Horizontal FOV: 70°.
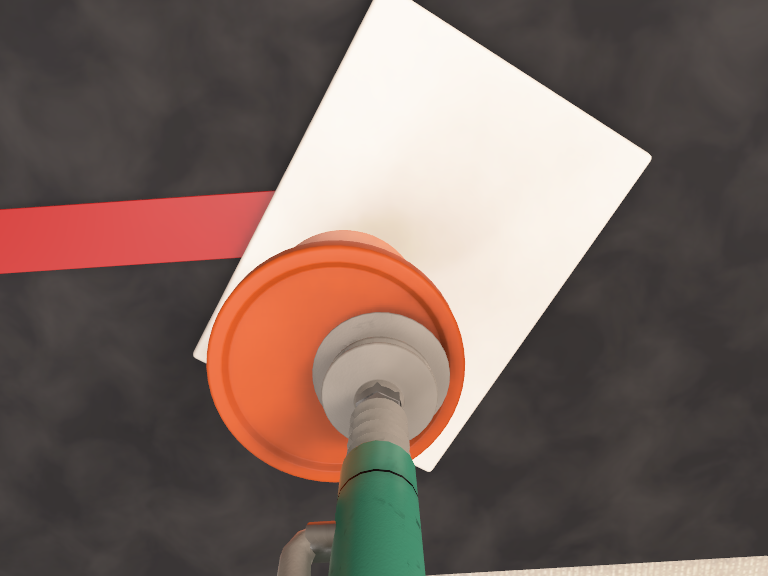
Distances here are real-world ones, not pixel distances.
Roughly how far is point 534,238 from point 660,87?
9.7cm

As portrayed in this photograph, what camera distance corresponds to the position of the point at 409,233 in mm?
290

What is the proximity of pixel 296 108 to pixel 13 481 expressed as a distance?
291 mm

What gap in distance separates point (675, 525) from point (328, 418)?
0.986 feet

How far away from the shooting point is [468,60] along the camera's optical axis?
0.26 meters

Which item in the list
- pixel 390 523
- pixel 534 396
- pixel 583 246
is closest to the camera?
pixel 390 523

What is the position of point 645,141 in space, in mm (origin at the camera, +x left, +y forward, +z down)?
(-136, 285, -76)

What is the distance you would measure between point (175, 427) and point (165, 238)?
0.386ft

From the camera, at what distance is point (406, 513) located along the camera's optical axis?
107mm

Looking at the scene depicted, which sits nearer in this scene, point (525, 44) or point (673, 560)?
point (525, 44)

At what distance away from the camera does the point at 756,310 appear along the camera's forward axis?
31.3cm

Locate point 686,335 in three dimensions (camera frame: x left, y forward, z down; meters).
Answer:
(-0.175, 0.317, 0.027)

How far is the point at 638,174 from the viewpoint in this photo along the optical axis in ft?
0.92

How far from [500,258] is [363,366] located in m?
0.15

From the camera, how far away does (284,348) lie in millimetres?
177

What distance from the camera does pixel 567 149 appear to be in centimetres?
27.7

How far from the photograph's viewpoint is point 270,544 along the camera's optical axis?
35.8 centimetres

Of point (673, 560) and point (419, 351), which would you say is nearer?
point (419, 351)

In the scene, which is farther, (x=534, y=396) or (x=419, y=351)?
(x=534, y=396)

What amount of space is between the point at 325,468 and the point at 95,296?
194 millimetres

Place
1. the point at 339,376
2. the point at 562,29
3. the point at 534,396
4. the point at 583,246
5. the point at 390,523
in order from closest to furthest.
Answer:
the point at 390,523
the point at 339,376
the point at 562,29
the point at 583,246
the point at 534,396

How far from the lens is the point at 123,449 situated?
33.7 centimetres

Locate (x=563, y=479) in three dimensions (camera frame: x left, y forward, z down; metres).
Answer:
(-0.113, 0.345, 0.120)
